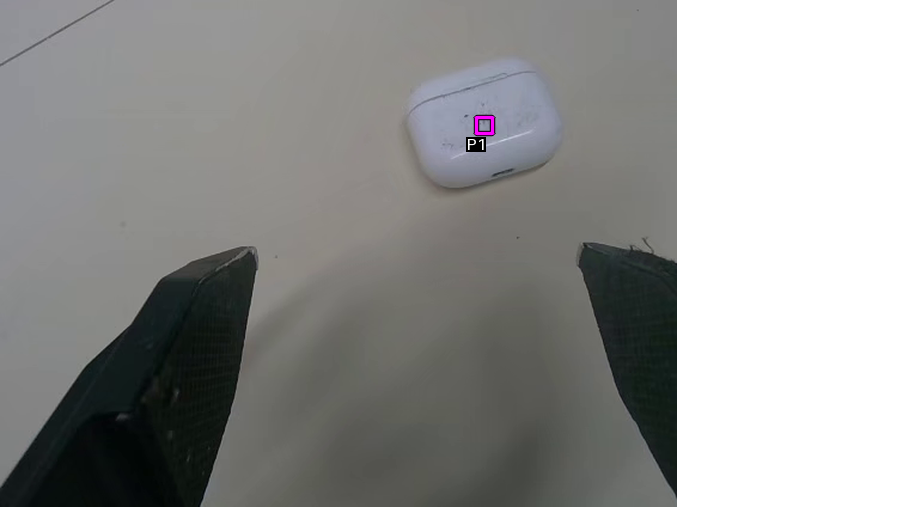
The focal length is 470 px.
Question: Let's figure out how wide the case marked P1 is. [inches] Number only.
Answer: 1.9

